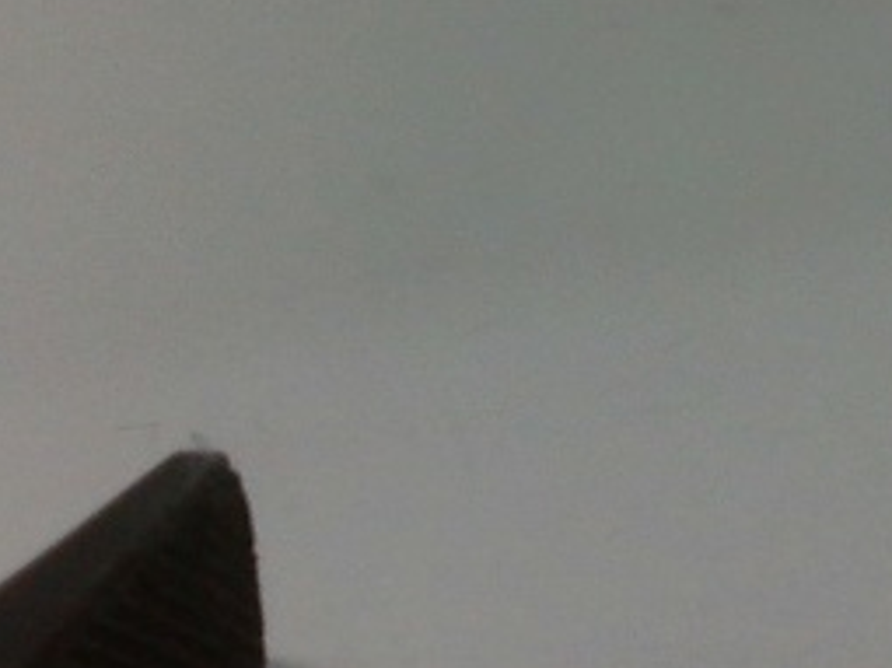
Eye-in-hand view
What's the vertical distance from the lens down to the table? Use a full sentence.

The lens's height over the table is 414 millimeters.

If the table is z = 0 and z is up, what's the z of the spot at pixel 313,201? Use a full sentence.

The spot at pixel 313,201 is 0 millimeters above the table.

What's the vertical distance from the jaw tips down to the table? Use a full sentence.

The tool tip's height over the table is 300 millimeters.

